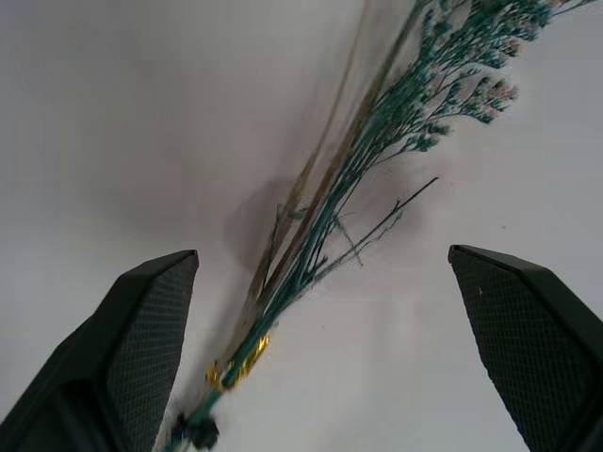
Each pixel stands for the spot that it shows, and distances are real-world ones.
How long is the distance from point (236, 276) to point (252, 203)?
0.079 ft

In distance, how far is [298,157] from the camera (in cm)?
11.7

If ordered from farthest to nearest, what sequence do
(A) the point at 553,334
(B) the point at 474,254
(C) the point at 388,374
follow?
1. (C) the point at 388,374
2. (B) the point at 474,254
3. (A) the point at 553,334

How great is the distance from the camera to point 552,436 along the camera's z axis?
65 millimetres

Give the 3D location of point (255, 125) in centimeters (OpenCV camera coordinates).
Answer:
(-1.3, -3.1, 11.6)

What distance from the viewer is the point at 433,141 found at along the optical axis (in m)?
0.110

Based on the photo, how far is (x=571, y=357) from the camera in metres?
0.061

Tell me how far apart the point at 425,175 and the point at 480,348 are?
0.170ft

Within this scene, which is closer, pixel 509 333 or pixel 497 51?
pixel 509 333

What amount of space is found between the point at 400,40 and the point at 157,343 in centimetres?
10.2

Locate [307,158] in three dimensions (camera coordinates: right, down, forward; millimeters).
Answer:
(3, -21, 117)

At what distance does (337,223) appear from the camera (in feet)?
0.381

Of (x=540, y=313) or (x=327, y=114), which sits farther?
(x=327, y=114)

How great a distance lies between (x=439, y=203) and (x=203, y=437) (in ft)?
0.340

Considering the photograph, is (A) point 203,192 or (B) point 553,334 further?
(A) point 203,192

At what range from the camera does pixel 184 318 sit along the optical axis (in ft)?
0.303

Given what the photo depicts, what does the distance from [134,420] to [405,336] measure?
8.4cm

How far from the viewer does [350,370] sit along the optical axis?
0.400ft

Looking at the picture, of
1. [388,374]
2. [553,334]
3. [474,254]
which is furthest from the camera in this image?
[388,374]

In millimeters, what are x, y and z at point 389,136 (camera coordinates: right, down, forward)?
(28, -27, 113)

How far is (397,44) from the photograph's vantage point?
0.352 feet

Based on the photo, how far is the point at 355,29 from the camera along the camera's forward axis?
0.361ft

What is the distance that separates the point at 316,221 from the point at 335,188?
0.47 inches
